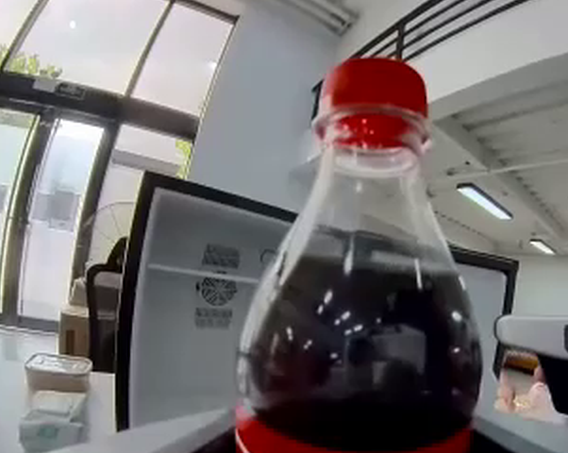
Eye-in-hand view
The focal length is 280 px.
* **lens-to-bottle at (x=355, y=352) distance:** 0.06 m
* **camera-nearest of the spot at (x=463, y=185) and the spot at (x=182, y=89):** the spot at (x=463, y=185)
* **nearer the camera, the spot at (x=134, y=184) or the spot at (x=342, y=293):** the spot at (x=342, y=293)
